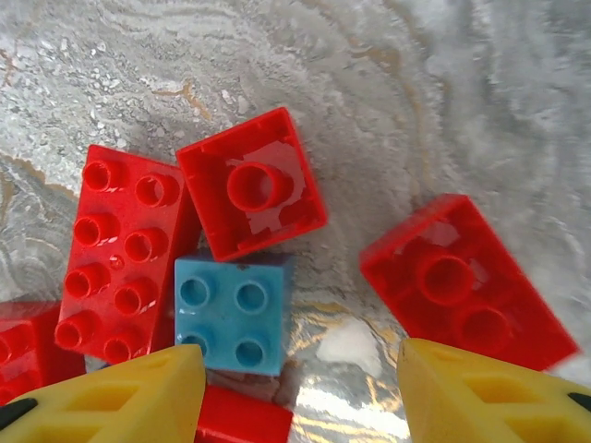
The camera sees the point at (193,135) at a depth of 11.8 cm.
The camera depth at the point at (490,174) is 10.7 cm.
From the point at (404,379) to the point at (187,105) it is 10.3 cm.
The camera depth at the point at (164,377) is 7.2 cm.
The range from the camera to the point at (404,379) is 9.0 cm.
The range from the camera to the point at (187,105) is 11.7 cm.
